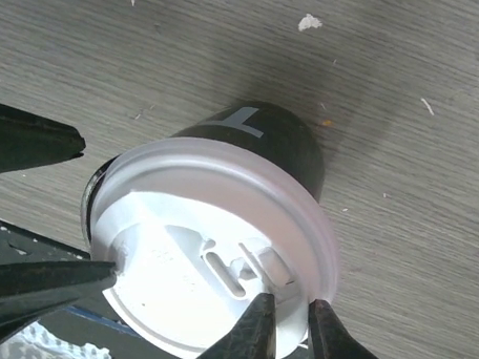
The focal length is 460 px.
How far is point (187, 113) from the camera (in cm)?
23.6
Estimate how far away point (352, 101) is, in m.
0.215
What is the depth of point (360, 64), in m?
0.204
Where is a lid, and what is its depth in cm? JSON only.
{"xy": [212, 228], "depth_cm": 13.7}
